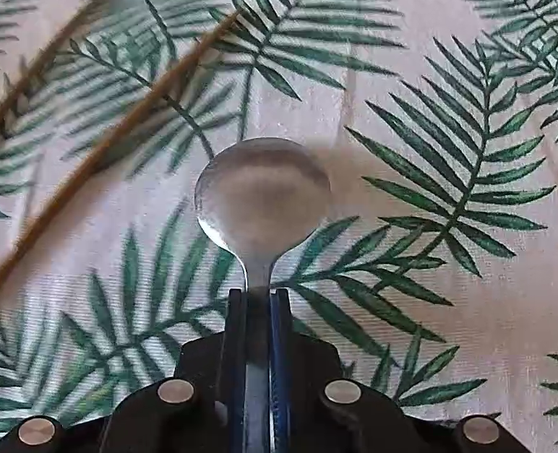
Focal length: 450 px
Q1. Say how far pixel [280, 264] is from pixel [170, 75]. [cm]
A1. 9.5 centimeters.

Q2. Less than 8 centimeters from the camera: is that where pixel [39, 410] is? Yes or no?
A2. No.

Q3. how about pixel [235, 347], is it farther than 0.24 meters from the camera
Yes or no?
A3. No.

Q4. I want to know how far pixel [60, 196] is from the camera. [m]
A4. 0.156 meters.

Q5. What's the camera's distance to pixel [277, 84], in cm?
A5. 17.4 centimeters.

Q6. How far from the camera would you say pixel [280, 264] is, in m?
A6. 0.143 meters.

